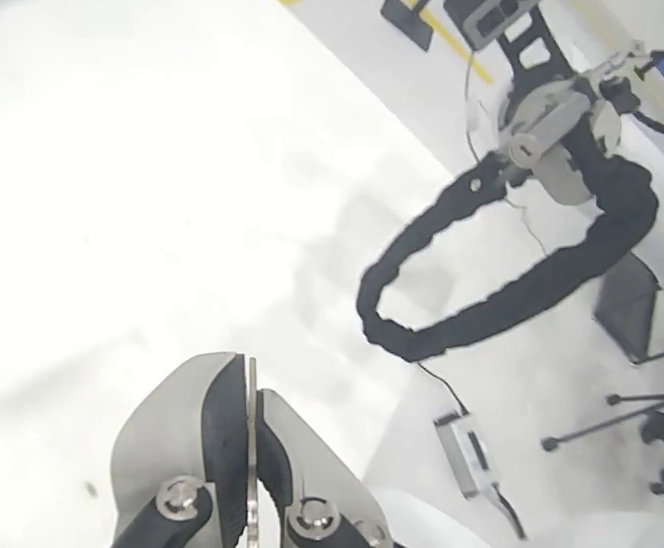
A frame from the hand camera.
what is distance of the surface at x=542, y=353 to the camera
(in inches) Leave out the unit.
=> 82.4
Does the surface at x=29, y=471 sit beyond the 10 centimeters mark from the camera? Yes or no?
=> yes
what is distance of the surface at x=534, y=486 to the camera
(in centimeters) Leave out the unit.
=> 171.8
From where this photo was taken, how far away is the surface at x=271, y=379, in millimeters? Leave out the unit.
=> 455
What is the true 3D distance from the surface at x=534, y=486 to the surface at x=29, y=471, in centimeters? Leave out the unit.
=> 184.0
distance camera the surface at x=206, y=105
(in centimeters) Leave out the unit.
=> 59.0
